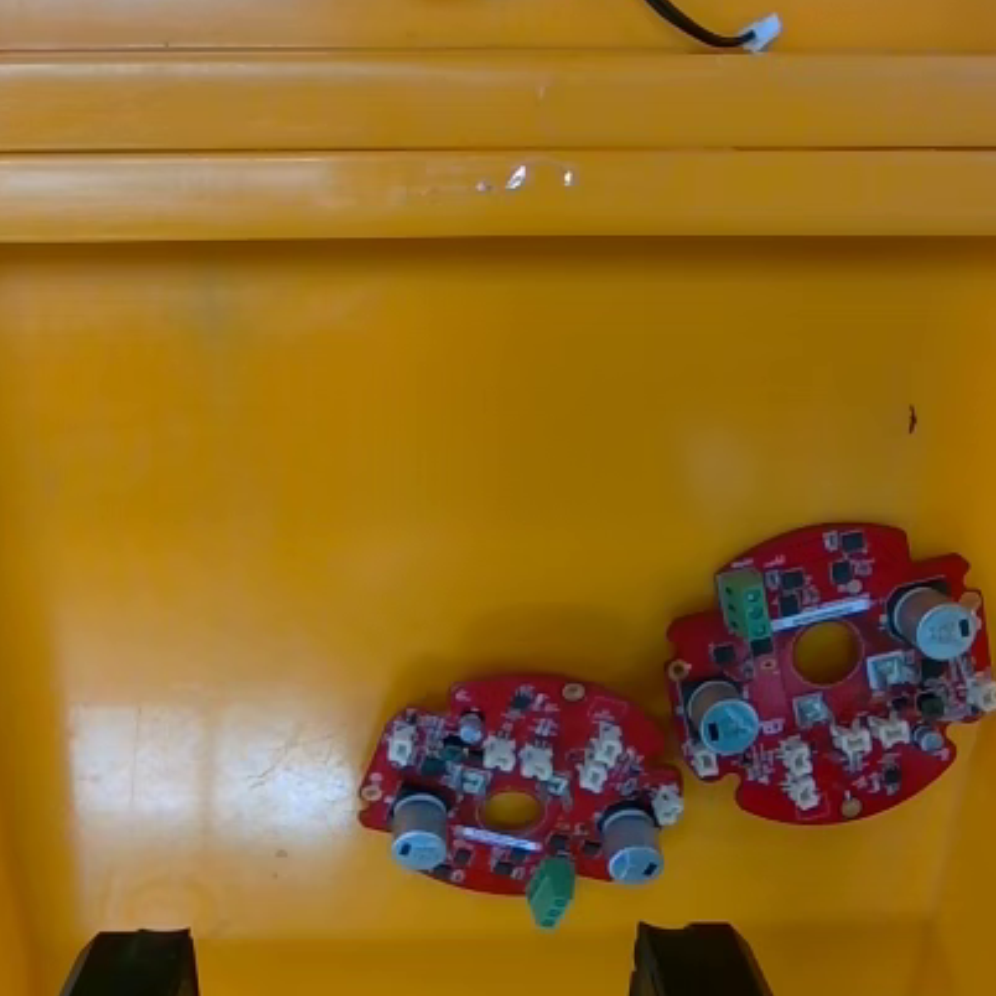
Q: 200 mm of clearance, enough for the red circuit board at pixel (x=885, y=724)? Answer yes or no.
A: yes
